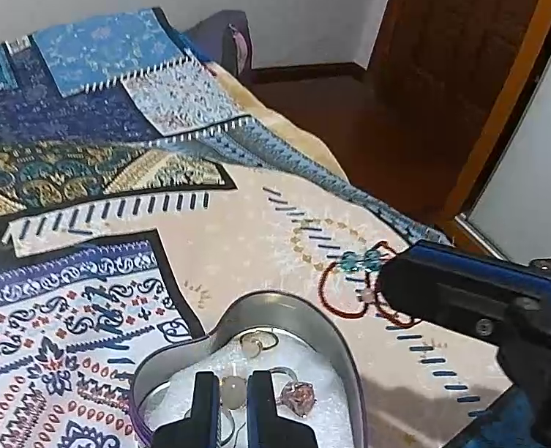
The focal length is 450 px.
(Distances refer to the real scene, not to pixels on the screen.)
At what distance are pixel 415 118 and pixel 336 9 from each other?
61.0cm

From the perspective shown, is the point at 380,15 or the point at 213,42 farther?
the point at 380,15

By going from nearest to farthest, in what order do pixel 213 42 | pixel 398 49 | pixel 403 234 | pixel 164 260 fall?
pixel 164 260 < pixel 403 234 < pixel 213 42 < pixel 398 49

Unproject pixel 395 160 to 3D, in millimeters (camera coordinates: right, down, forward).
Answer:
(469, -252, 1711)

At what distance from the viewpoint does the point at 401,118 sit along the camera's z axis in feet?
6.57

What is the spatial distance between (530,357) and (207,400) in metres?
0.08

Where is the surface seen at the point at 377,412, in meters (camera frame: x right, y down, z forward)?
(0.052, 0.091, 0.204)

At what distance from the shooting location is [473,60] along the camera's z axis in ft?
5.40

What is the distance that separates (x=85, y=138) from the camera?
0.48m

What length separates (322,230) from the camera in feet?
0.99

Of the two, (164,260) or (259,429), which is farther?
(164,260)

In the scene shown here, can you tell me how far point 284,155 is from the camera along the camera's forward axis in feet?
1.66

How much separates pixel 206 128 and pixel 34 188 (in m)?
0.31

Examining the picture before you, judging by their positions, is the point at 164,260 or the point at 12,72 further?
the point at 12,72

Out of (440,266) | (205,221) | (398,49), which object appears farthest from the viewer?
(398,49)

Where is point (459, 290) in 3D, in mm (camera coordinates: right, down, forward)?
(52, 18, 118)

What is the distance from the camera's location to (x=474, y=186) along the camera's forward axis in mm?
1178

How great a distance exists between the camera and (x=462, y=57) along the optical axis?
5.527 ft

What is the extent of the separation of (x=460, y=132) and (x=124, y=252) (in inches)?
71.65

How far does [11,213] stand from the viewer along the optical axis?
9.00 inches

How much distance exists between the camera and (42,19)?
3.676 ft

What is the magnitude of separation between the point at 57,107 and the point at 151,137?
5.66 inches

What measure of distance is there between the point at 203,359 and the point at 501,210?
1181mm
